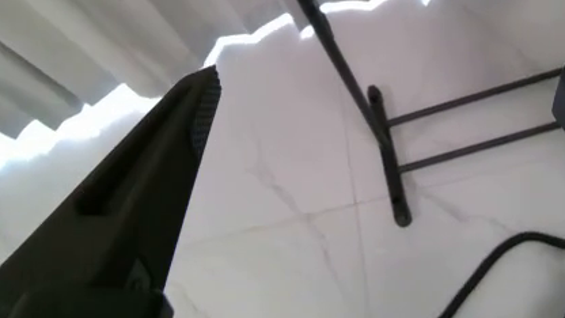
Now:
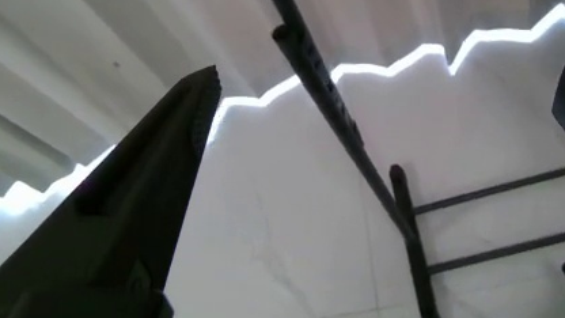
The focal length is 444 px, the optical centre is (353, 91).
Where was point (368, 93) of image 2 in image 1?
[352, 26]
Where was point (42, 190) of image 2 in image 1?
[54, 128]
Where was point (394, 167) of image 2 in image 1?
[371, 88]
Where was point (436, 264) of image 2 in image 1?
[406, 164]
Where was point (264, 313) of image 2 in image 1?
[256, 214]
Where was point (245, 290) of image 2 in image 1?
[239, 197]
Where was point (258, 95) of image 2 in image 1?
[250, 32]
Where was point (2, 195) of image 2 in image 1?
[16, 136]
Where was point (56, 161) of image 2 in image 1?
[66, 100]
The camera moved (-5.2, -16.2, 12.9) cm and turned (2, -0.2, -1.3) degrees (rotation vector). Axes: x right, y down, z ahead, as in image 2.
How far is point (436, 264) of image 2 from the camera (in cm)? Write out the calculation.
Match in image 1: (406, 164)
Lens distortion: small
Without the rotation = (406, 164) rotated by (-2, 0.2, 1.3) degrees = (406, 181)
Shift in y = 181 - 264 = -83 px
Pixels from centre = 181 - 91 = 90 px
Depth = (focal length * move down - pixels from centre * move ahead) / shift = (444 * (-16.2) - 90 * 12.9) / (-83) = (-7192.8 - 1161) / (-83) = -8353.8 / (-83) = 100.6 cm
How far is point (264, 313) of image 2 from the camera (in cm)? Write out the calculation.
Match in image 1: (256, 214)
Lens distortion: small
Without the rotation = (256, 214) rotated by (-2, 0.2, 1.3) degrees = (254, 229)
Shift in y = 229 - 313 = -84 px
Pixels from centre = 229 - 91 = 138 px
Depth = (focal length * move down - pixels from centre * move ahead) / shift = (444 * (-16.2) - 138 * 12.9) / (-84) = (-7192.8 - 1780.2) / (-84) = -8973 / (-84) = 106.8 cm
